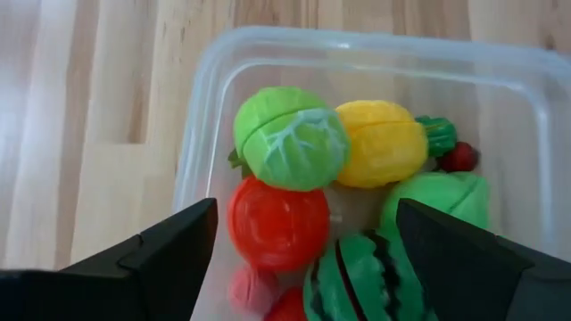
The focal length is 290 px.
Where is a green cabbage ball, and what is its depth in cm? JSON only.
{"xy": [291, 138], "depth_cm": 11.8}
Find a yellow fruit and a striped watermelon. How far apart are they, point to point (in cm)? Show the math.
Yellow fruit: at (384, 142), depth ≈ 14.1 cm
Striped watermelon: at (357, 276), depth ≈ 12.9 cm
Offset across the image ≈ 6.3 cm
Depth offset = 14.1 − 12.9 = 1.2 cm
Distance = √(offset across the image² + depth offset²) = √(6.3² + 1.2²) = 6.4 cm
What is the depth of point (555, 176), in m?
0.183
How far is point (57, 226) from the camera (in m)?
0.190
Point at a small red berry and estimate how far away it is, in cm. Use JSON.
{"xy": [459, 158], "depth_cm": 15.9}
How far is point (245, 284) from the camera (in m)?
0.156
